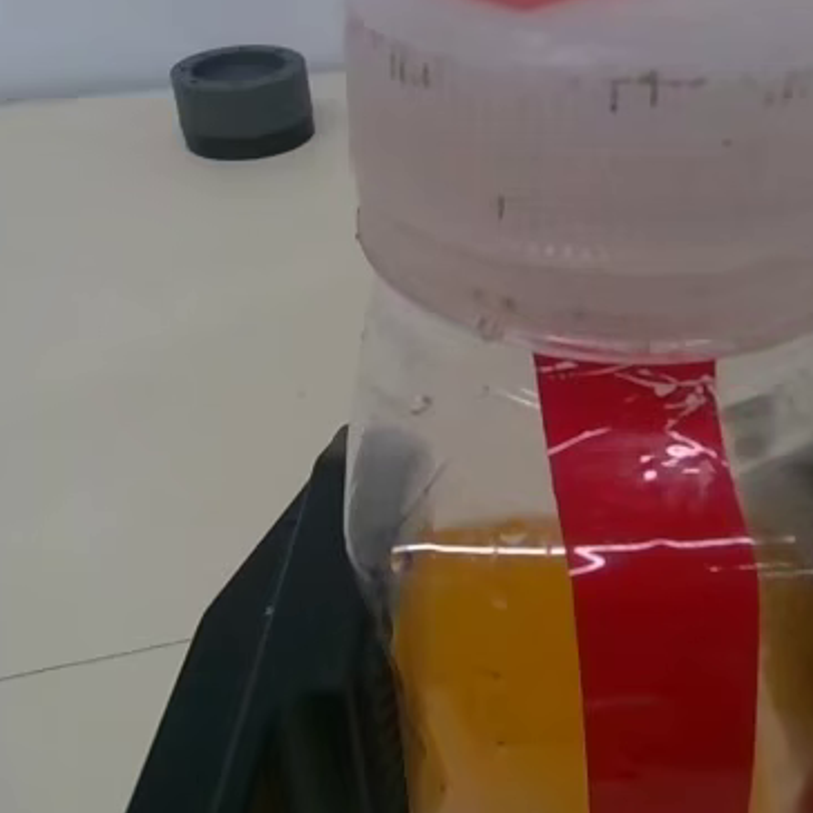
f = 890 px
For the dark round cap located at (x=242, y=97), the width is 5.9 centimetres.
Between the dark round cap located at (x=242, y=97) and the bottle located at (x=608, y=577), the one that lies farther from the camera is the dark round cap.
